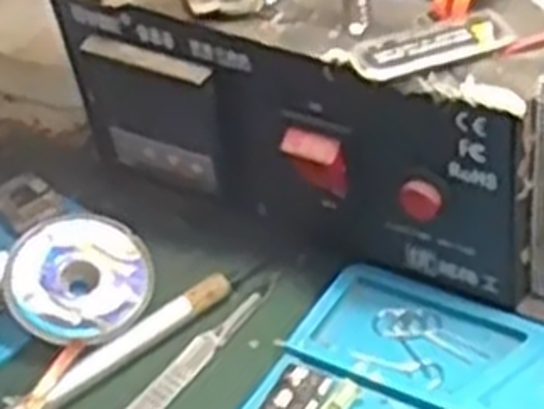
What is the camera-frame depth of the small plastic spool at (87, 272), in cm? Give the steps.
Opposite edges: (3, 278), (154, 278)
Physical size across the line of sight ≈ 4.9 cm
Size in the image = 154 - 3 = 151 px
Focal length ≈ 1220 px
Distance = focal length · physical size / size in the image = 1220 · 4.9 / 151 = 39.6 cm
